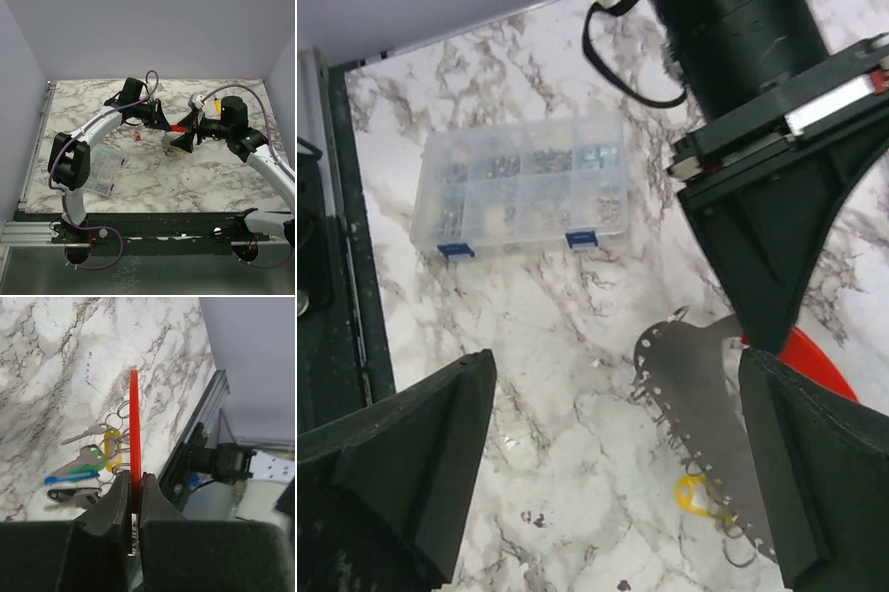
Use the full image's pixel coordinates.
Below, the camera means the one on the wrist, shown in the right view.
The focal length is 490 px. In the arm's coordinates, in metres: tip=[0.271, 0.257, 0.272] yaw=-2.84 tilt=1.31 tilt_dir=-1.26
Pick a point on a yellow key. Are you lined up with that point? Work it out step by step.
Yellow key: pixel (693, 493)
Where the gripper would land if lowered straight down: (652, 463)
Offset right in the picture: about 0.031 m
Offset up in the picture: about -0.023 m
Picture right, in the arm's axes = (cos(yaw), sin(yaw)) = (cos(-2.84), sin(-2.84)) = (-0.955, -0.297)
Picture up, in the arm's axes = (-sin(yaw), cos(yaw)) = (0.297, -0.955)
Move = offset right * picture right + offset up * picture up = 0.031 * (-0.955, -0.297) + (-0.023) * (0.297, -0.955) = (-0.036, 0.013) m
New position = tip + move = (0.271, 0.257) + (-0.036, 0.013) = (0.235, 0.270) m
Distance to move = sqrt((-0.036)^2 + 0.013^2) = 0.038 m
Lined up (within 0.02 m)? 0.038 >= 0.02, so no
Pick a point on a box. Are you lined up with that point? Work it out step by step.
Box: pixel (520, 186)
Where the gripper would land if lowered straight down: (652, 463)
Offset right in the picture: about -0.113 m
Offset up in the picture: about 0.240 m
Picture right, in the arm's axes = (cos(yaw), sin(yaw)) = (cos(-2.84), sin(-2.84)) = (-0.955, -0.297)
Picture up, in the arm's axes = (-sin(yaw), cos(yaw)) = (0.297, -0.955)
Move = offset right * picture right + offset up * picture up = -0.113 * (-0.955, -0.297) + 0.240 * (0.297, -0.955) = (0.179, -0.196) m
New position = tip + move = (0.271, 0.257) + (0.179, -0.196) = (0.450, 0.061) m
Distance to move = sqrt(0.179^2 + (-0.196)^2) = 0.265 m
Lined up (within 0.02 m)? 0.265 >= 0.02, so no
